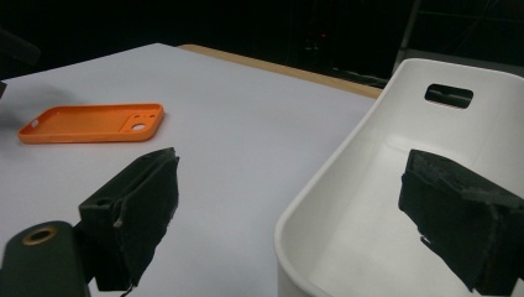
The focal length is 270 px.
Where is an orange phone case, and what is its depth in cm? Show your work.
Position in the image: (122, 121)
Edges: (24, 125), (159, 121)
Size in pixels = √((159 − 24)² + (125 − 121)²) = 135 px
Real size ≈ 15.7 cm
Distance from the camera = focal length × real size ÷ size in pixels = 270 × 15.7 ÷ 135 = 31.4 cm
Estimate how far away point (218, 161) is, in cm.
28.4
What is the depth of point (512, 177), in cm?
21.1
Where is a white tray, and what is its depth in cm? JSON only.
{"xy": [351, 251], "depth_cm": 19.6}
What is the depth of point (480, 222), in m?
0.063
